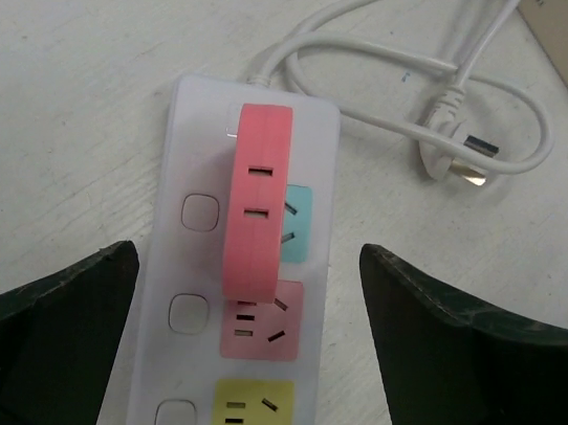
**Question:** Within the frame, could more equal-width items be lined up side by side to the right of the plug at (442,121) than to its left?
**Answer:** no

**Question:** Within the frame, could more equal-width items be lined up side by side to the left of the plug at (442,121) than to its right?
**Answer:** yes

